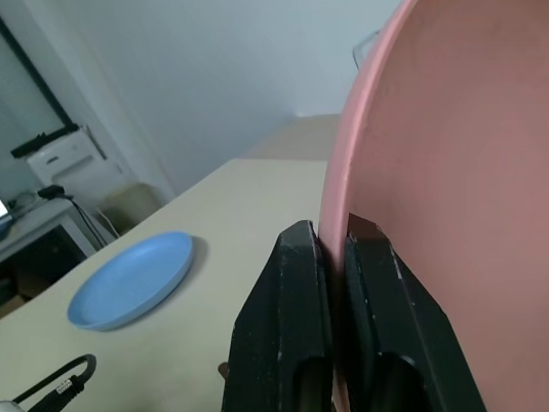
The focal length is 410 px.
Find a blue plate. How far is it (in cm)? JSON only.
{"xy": [102, 294], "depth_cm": 61.4}
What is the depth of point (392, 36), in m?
0.08
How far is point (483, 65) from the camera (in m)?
0.14
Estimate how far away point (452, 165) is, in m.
0.13
